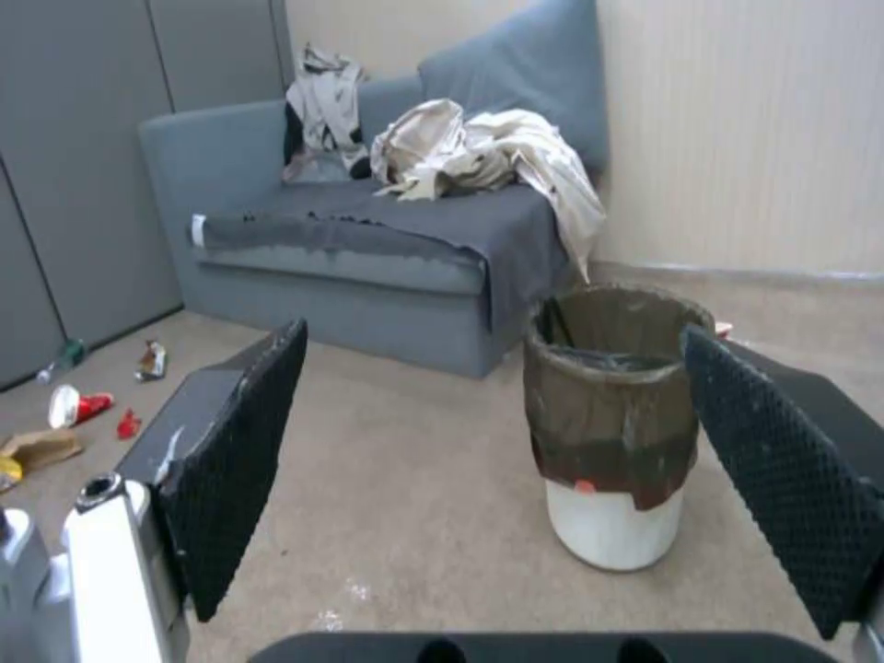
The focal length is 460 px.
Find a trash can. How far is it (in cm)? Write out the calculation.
Pixel: (609, 411)
Opposite edges: (525, 414), (696, 437)
Span in pixels = sqrt((696 - 525)**2 + (437 - 414)**2) = 173 px
Actual span ~ 21.9 cm
Distance = focal length * actual span / span in pixels = 460 * 21.9 / 173 = 58.2 cm
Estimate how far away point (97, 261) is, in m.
1.603
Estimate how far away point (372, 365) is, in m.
1.230
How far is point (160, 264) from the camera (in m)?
1.773
